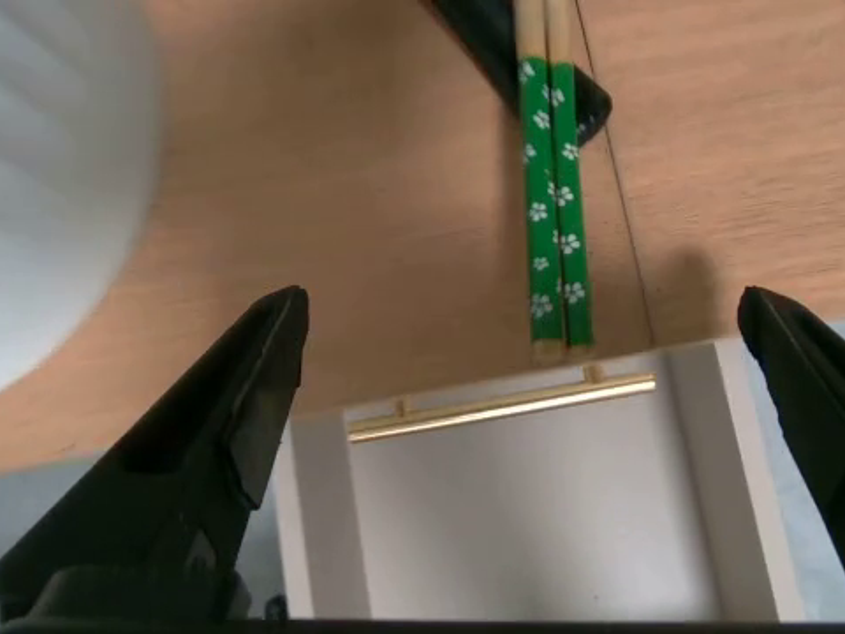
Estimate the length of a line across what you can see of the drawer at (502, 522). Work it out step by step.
True size ~ 34.5 cm
Edge pixels: (283, 559), (769, 478)
Apparent size = sqrt((769 - 283)**2 + (559 - 478)**2) = 493 px
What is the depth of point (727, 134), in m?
0.154
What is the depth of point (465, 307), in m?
0.153
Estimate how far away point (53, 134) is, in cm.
14.1
